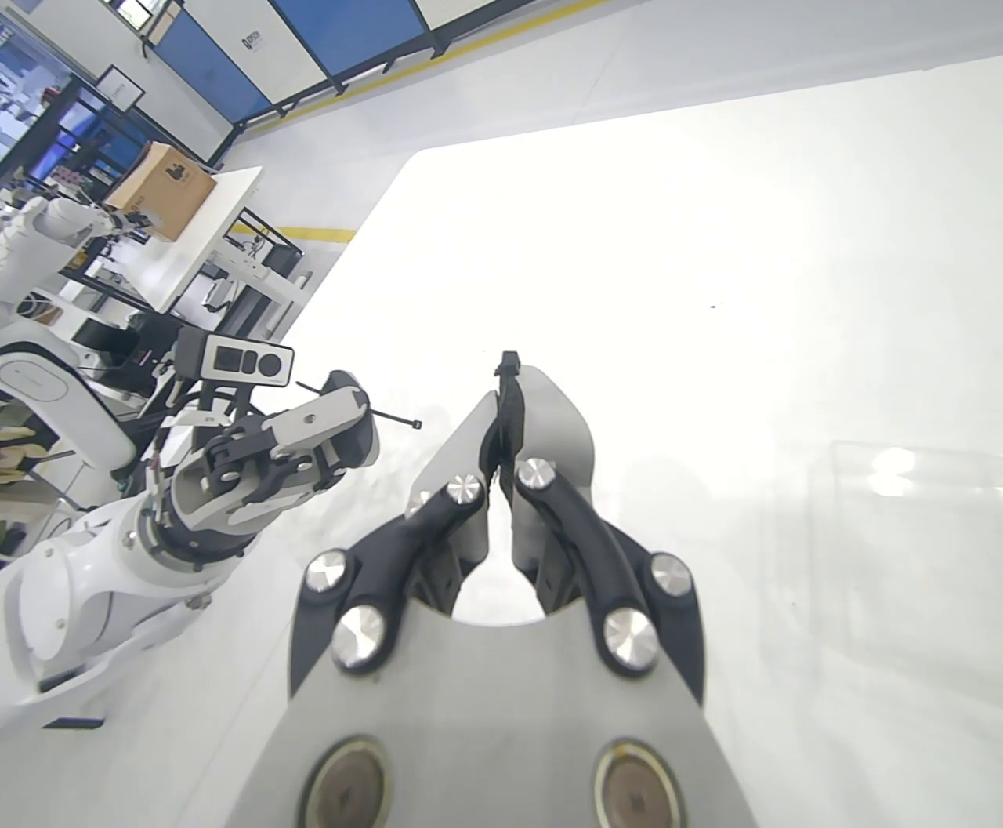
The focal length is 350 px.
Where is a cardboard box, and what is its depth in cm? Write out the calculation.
Pixel: (160, 188)
Endpoints: (144, 214), (186, 157)
Apparent size = √((186 - 144)² + (214 - 157)²) = 71 px
Real size ≈ 27.0 cm
Depth = focal length · real size / apparent size = 350 · 27.0 / 71 = 133.1 cm
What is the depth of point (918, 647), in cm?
16.0
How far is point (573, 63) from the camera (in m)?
1.685
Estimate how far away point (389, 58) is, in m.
2.649
